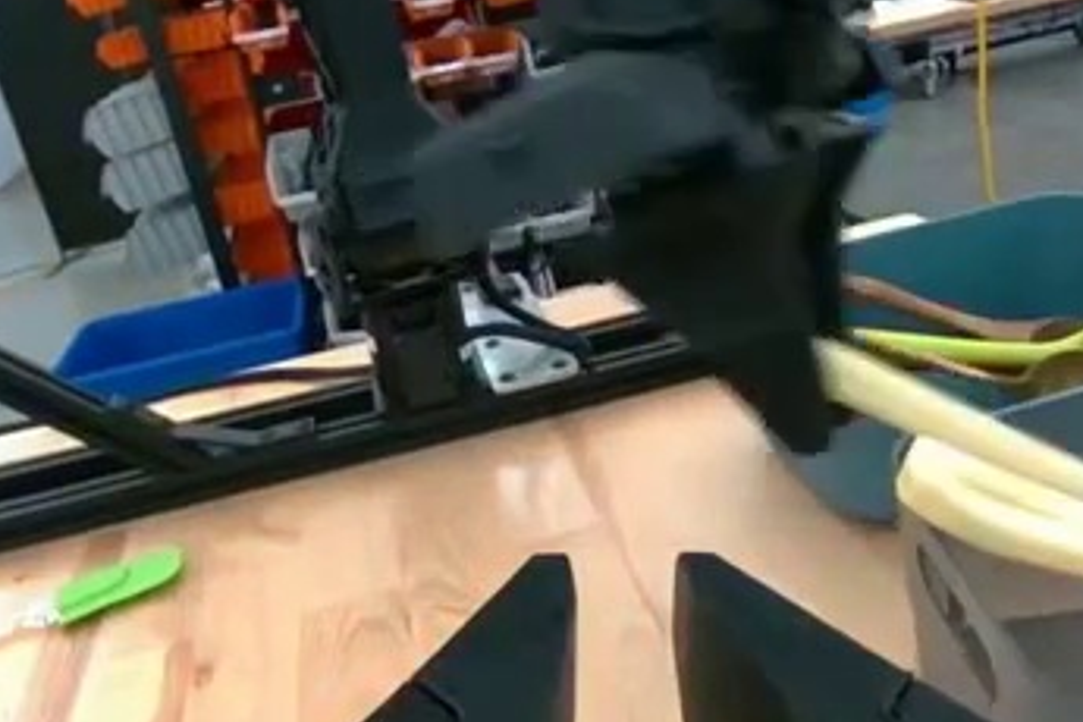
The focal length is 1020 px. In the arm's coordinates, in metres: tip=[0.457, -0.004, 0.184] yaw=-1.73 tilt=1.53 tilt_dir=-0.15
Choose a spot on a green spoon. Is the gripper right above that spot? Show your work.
Green spoon: at (1081, 337)
Where the gripper would land: below the picture
Error right in the picture ≈ 0.210 m
Error up in the picture ≈ 0.319 m
Picture right, in the arm's axes = (cos(yaw), sin(yaw)) = (cos(-1.73), sin(-1.73)) = (-0.159, -0.987)
Picture up, in the arm's axes = (-sin(yaw), cos(yaw)) = (0.987, -0.159)
Move = error right × picture right + error up × picture up = 0.210 × (-0.159, -0.987) + 0.319 × (0.987, -0.159) = (0.281, -0.258) m
Goal = tip + move = (0.457, -0.004) + (0.281, -0.258) = (0.738, -0.262) m
Length of the move = √(0.281² + (-0.258)²) = 0.381 m
Lined up (within 0.02 m)? 0.381 ≥ 0.02, so no
